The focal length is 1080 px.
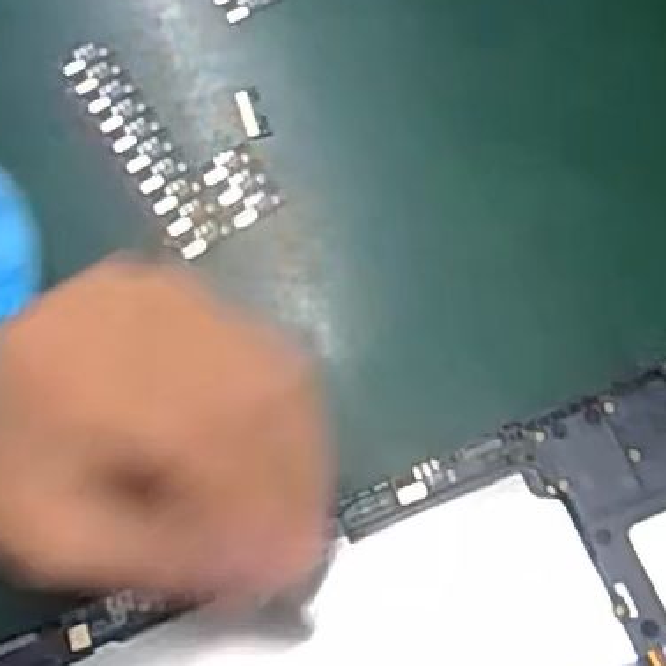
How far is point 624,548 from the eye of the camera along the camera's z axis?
0.292 metres

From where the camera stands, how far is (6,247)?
316 millimetres

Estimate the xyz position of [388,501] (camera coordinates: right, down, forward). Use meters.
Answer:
(0.015, 0.045, 0.300)

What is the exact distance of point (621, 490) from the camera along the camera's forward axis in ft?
0.970

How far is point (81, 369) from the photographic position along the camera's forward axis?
25.1cm

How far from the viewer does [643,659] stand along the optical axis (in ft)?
0.923

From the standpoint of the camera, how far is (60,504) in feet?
0.853

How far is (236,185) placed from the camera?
0.367 metres

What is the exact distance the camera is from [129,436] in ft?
0.827

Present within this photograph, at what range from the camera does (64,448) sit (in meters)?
0.256

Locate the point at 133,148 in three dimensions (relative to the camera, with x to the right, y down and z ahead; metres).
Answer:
(-0.070, -0.065, 0.376)
